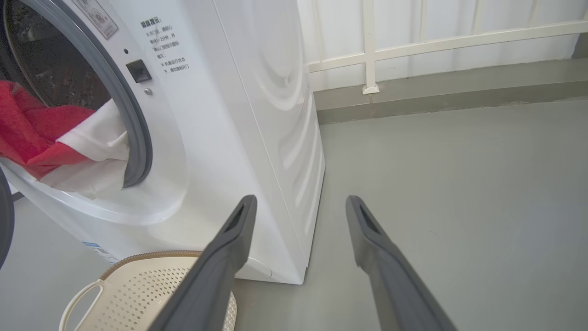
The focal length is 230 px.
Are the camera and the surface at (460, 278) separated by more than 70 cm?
Nope
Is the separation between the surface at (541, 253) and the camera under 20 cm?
Nope
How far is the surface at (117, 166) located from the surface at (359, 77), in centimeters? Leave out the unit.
110.9
